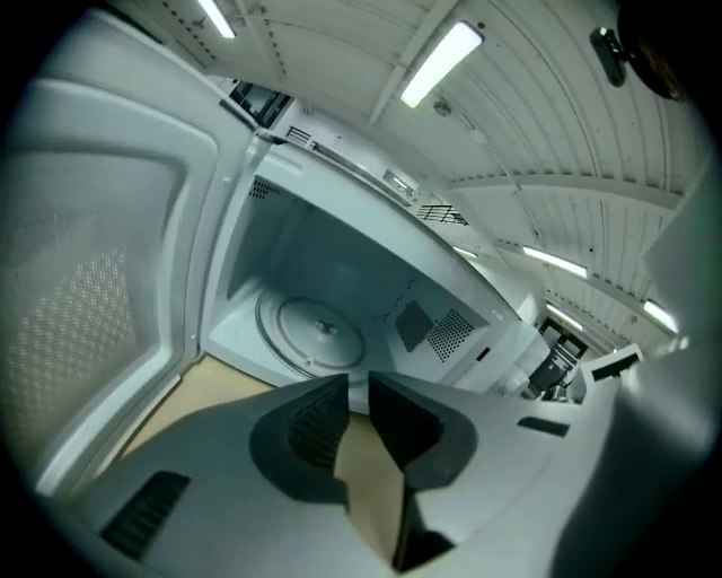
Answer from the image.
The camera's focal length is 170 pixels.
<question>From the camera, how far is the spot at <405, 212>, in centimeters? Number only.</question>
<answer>11.7</answer>
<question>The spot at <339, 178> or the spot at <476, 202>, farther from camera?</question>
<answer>spot at <476, 202></answer>
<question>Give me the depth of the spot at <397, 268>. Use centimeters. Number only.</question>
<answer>41.0</answer>
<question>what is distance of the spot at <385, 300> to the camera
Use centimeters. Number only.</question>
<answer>43.0</answer>
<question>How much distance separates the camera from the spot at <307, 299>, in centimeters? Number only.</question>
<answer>35.0</answer>
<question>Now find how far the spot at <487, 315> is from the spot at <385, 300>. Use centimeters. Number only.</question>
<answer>28.0</answer>
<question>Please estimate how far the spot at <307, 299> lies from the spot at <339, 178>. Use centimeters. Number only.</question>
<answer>28.0</answer>
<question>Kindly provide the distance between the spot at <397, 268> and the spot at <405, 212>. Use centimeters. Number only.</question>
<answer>29.9</answer>
